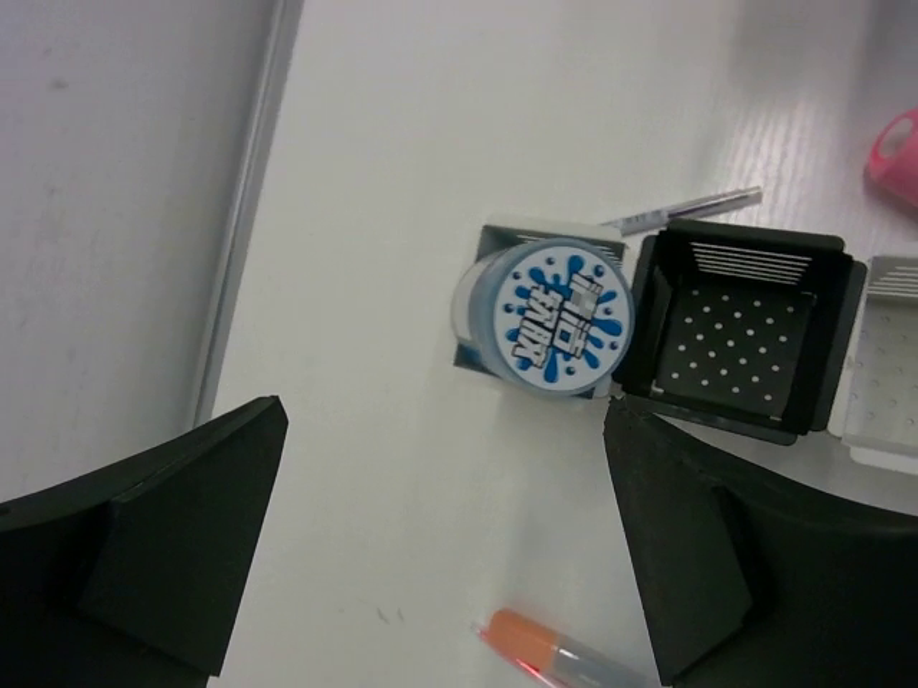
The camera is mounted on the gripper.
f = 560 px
Question: Report fingertip-to-orange cap seen at x=548, y=650 range. Answer in centimetres. Answer in a sentence.
Answer: The gap from the gripper tips to the orange cap seen at x=548, y=650 is around 26.9 centimetres.

Question: I need the approach-axis distance from the fingertips to the blue-and-white roll seen at x=558, y=314. Answer in centimetres. Answer in a sentence.
Answer: The remaining forward travel before the fingers are even with the blue-and-white roll seen at x=558, y=314 is 7.4 centimetres.

Question: Where does the blue-and-white roll seen at x=558, y=314 sit laterally compared with the fingertips, in centimetres? Answer in a sentence.
Answer: The off-center distance of the blue-and-white roll seen at x=558, y=314 from the gripper centerline is 4.6 centimetres to the right.

